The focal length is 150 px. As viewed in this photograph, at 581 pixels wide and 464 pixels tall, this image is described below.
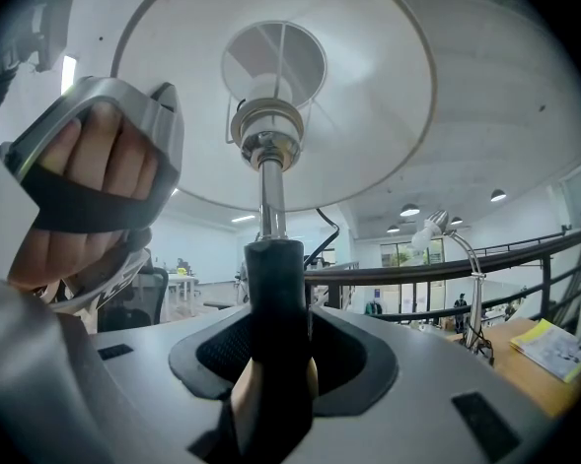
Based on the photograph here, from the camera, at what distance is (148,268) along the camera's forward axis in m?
0.703

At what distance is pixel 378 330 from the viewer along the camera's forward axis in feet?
0.198

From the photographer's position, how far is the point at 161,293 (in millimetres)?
715

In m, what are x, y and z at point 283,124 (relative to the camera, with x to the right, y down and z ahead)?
(-0.004, -0.084, 0.102)

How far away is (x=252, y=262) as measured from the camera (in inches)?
3.39

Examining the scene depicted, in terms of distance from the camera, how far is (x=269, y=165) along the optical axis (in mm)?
100

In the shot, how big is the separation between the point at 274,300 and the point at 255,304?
0.042 feet

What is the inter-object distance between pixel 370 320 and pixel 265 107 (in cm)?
16.8

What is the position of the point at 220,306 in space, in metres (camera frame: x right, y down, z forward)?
(-0.540, 0.587, 1.017)

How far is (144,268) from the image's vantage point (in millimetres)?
687

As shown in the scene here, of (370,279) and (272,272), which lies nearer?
(272,272)

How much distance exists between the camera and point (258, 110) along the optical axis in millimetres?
101

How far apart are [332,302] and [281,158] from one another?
79.3 centimetres

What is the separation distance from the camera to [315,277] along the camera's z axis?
777 millimetres

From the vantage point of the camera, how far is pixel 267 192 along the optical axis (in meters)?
0.095

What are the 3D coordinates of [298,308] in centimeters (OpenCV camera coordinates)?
(0.5, 4.7, 8.6)

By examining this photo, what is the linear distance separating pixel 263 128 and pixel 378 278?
0.750 m

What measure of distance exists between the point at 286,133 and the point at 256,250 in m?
0.089

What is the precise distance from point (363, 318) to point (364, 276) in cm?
68.8
